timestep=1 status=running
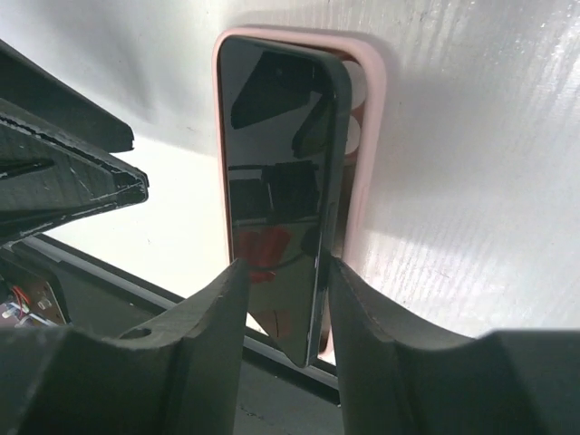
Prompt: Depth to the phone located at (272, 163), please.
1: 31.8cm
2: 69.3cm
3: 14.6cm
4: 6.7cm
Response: 3: 14.6cm

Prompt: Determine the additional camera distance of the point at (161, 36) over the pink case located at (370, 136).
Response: 2.3cm

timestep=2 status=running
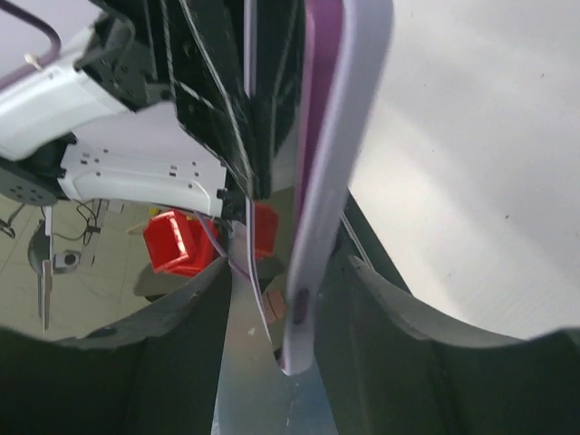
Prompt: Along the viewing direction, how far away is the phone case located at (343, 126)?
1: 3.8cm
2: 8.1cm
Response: 2: 8.1cm

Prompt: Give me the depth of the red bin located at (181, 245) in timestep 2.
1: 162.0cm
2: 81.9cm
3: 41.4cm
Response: 2: 81.9cm

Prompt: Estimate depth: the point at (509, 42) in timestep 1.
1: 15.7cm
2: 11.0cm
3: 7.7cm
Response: 2: 11.0cm

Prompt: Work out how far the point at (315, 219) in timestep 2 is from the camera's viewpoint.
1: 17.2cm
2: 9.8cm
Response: 2: 9.8cm

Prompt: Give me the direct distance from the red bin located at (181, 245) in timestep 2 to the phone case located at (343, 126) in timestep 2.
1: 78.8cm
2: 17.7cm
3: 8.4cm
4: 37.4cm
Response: 1: 78.8cm

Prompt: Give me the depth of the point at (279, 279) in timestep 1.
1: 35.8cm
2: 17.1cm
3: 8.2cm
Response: 2: 17.1cm

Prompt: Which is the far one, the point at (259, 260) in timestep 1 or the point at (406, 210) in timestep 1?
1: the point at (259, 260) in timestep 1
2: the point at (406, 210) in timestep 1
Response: 1: the point at (259, 260) in timestep 1

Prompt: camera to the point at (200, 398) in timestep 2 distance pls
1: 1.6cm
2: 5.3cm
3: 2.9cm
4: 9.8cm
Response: 4: 9.8cm

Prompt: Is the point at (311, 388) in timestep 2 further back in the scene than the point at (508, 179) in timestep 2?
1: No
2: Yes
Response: 2: Yes

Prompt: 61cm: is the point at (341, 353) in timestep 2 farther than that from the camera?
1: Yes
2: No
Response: 2: No

